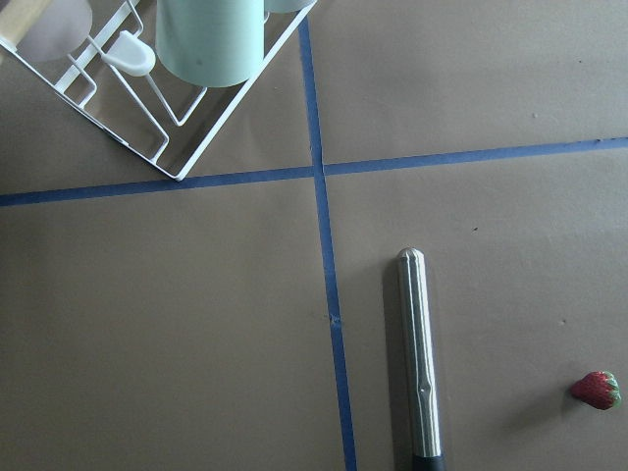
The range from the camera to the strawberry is 384 mm.
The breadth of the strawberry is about 35 mm.
